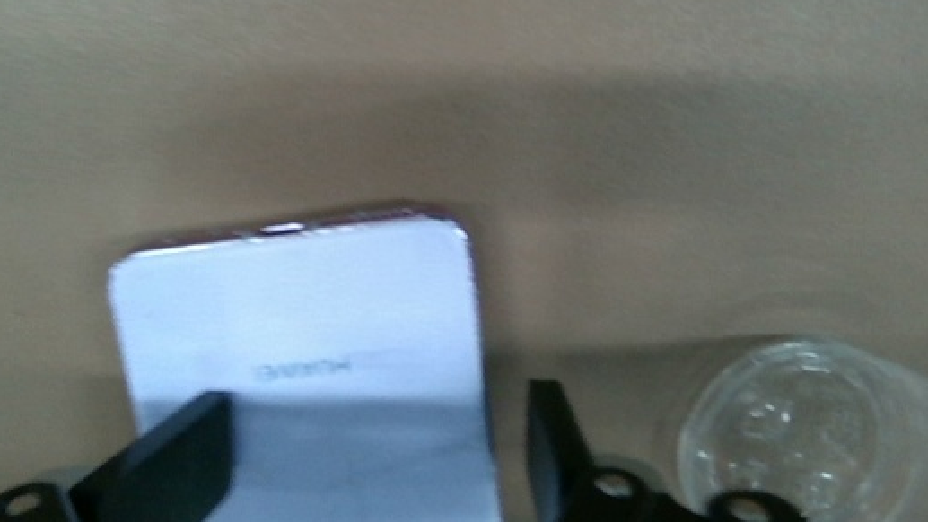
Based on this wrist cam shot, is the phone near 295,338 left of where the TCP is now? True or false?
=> True.
